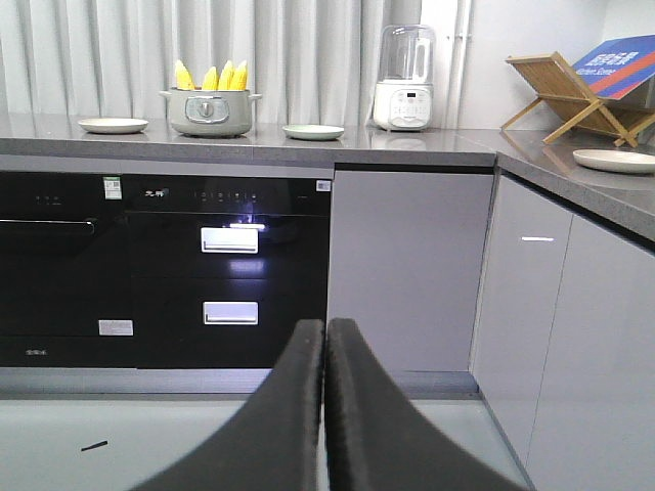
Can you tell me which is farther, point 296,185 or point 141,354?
point 141,354

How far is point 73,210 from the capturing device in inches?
56.16

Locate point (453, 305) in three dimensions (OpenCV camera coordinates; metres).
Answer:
(0.377, 0.230, 1.585)

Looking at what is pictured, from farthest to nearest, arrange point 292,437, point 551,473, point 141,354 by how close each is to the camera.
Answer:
point 141,354
point 551,473
point 292,437

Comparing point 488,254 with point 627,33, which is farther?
point 627,33

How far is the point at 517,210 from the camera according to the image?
51.36 inches

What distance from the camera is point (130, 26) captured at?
1.889 m

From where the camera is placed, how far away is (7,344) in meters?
1.539

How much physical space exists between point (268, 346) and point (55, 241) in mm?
693

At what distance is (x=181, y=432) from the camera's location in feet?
4.865

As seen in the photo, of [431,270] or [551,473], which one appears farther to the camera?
[431,270]

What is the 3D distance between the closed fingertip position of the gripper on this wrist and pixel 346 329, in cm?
1.0

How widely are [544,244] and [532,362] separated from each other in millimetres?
285

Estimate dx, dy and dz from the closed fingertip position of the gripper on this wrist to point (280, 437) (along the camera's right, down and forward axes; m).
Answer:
(-0.007, -0.002, -0.050)

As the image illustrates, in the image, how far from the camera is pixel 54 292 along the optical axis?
149.6 centimetres

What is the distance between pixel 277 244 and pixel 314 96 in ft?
2.413

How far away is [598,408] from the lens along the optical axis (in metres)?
0.932

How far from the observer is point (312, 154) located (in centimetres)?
140.6

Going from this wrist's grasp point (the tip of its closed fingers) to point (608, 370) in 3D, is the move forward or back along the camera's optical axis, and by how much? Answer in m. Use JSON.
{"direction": "forward", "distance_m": 0.780}

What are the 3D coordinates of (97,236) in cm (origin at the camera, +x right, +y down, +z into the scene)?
(-67.3, 1.4, 145.4)

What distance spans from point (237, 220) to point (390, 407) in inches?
55.69

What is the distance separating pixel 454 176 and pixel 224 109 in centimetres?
68.6

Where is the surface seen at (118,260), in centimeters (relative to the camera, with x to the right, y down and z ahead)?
(-62.6, 8.3, 147.9)

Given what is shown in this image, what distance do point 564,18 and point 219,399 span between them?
1843 mm

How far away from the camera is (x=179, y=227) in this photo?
57.51 inches

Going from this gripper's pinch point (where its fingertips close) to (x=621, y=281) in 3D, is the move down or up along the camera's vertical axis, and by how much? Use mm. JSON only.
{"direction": "down", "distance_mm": 54}

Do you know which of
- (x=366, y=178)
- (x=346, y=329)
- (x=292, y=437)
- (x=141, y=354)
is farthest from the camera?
(x=141, y=354)
